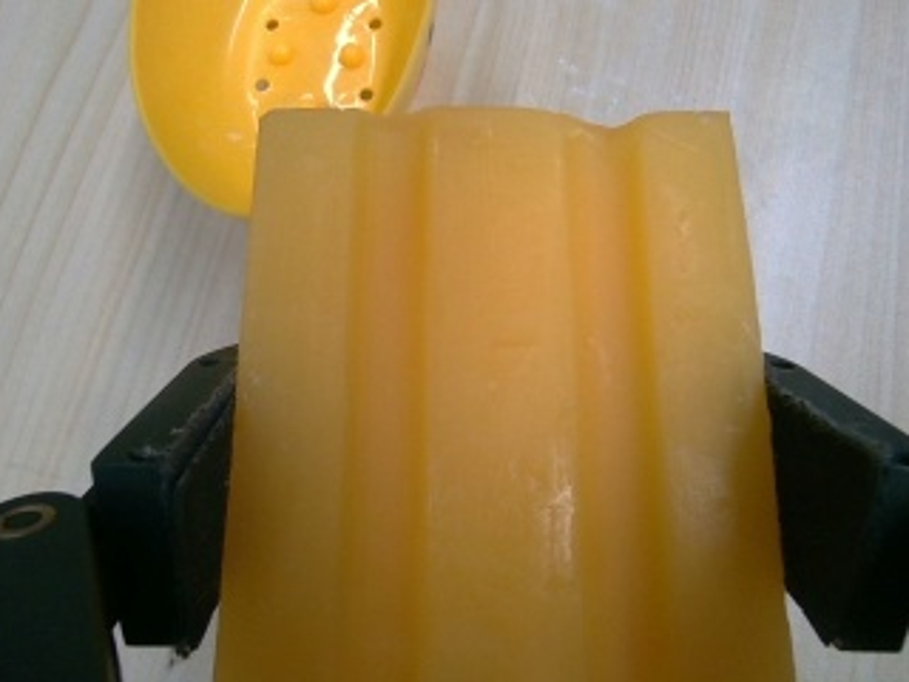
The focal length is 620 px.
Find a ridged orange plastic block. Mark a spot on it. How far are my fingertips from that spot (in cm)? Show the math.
Where the fingertips would meet: at (484, 382), depth: about 11.4 cm
Ridged orange plastic block: at (501, 515), depth: about 7.4 cm
Ahead = object depth - fingertip depth = 7.4 - 11.4 = -4.0 cm
Right of the fingertips: about -0.1 cm
Down from the fingertips: about 1.3 cm
Total distance = sqrt(ahead^2 + right^2 + down^2) = sqrt((-4.0)^2 + (-0.1)^2 + 1.3^2) = 4.2 cm
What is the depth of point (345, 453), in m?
0.08
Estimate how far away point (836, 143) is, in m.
0.19
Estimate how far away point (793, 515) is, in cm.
7.7
